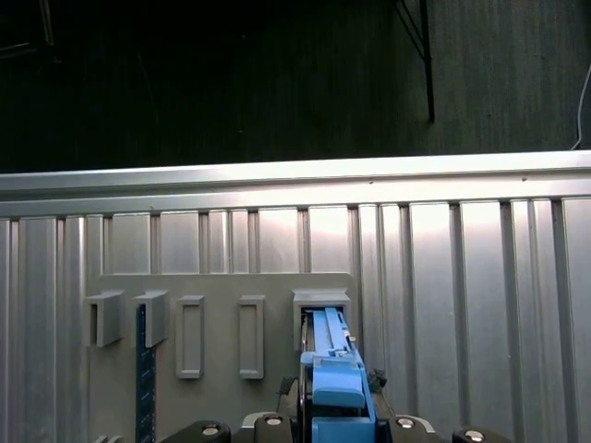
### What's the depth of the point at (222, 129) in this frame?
Approximately 111.7 cm.

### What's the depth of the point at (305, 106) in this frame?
Approximately 111.0 cm.

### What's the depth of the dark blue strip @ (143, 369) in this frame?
Approximately 26.1 cm.

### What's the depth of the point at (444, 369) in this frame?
Approximately 28.3 cm.

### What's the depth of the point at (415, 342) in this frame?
Approximately 28.3 cm.

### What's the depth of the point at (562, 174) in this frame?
Approximately 28.5 cm.

